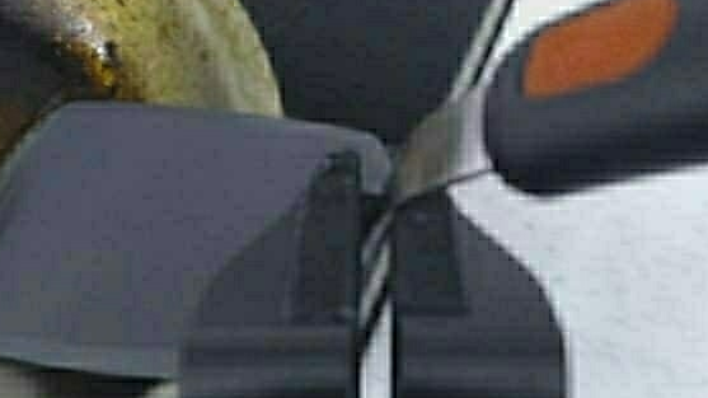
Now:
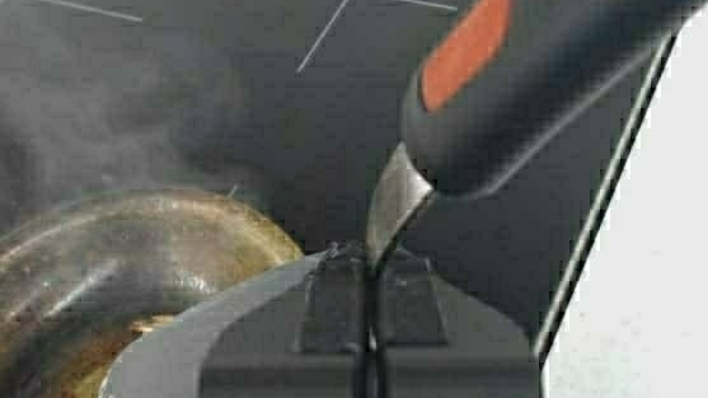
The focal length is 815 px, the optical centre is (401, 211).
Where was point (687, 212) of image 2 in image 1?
out of view
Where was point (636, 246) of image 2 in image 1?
out of view
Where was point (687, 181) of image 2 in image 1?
out of view
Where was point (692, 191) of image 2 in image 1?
out of view
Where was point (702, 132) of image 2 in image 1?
out of view
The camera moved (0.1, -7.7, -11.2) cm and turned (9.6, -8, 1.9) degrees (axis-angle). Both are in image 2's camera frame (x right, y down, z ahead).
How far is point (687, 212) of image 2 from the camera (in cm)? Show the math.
Match in image 1: out of view, so can't triangulate
Depth ≈ 37.7 cm
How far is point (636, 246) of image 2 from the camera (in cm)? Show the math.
Match in image 1: out of view, so can't triangulate
Depth ≈ 37.3 cm
